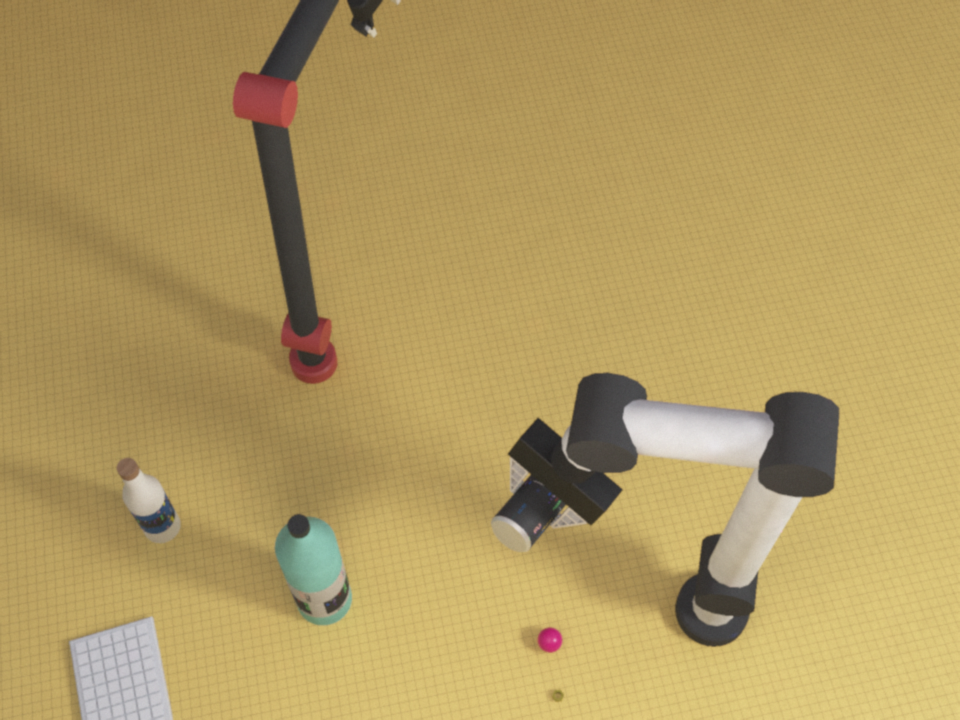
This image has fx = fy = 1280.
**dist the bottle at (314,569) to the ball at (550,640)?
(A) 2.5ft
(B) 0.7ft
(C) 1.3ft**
C

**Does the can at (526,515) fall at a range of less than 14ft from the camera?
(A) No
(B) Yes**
B

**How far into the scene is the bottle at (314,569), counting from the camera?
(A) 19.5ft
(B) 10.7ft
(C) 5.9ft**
C

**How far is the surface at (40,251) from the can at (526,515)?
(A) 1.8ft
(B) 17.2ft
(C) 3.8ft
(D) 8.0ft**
C

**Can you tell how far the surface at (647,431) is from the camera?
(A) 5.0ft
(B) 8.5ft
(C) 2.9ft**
A

